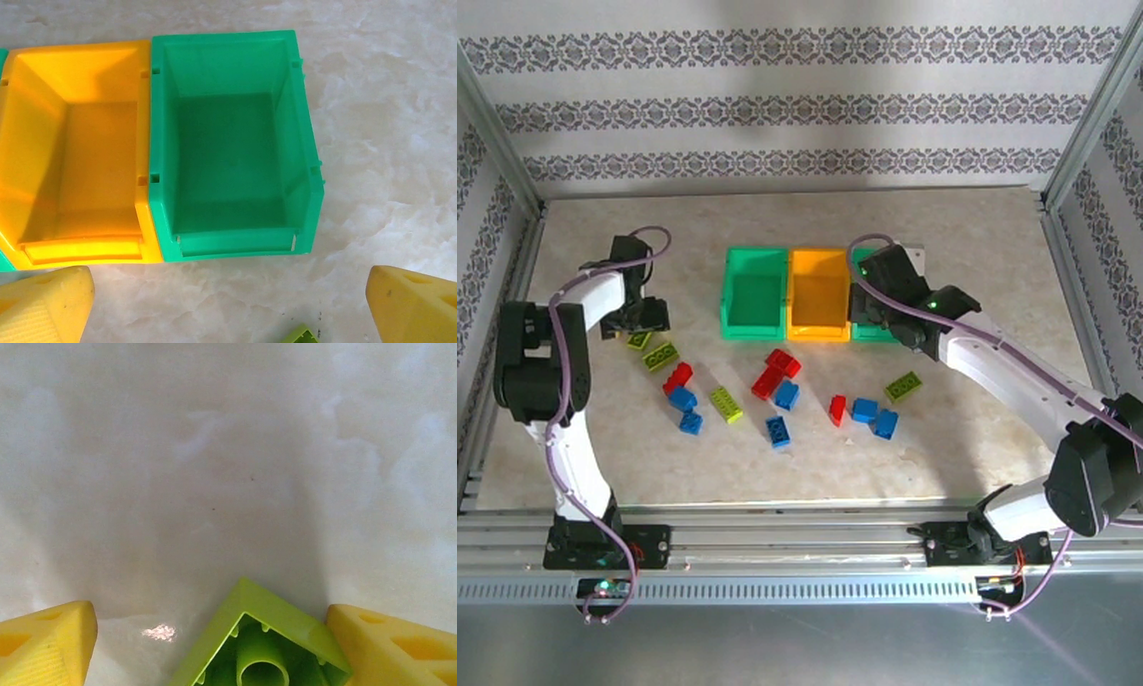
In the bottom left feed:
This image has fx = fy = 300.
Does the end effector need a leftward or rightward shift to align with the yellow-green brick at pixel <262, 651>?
My answer: right.

